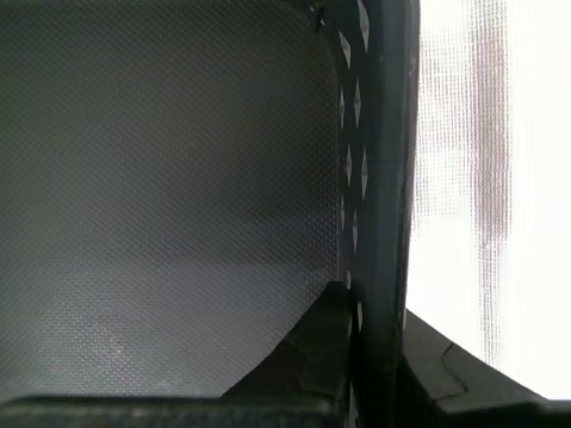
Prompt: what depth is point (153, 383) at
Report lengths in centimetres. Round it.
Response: 13 cm from the camera.

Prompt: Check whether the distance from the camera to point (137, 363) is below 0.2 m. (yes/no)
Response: Yes.

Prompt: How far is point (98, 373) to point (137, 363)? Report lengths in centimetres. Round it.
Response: approx 1 cm

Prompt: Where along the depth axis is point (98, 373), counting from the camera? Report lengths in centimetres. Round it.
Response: The depth is 13 cm.

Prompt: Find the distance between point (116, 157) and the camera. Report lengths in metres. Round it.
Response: The depth is 0.12 m.

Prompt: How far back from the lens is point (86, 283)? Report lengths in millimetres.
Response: Around 125 mm.

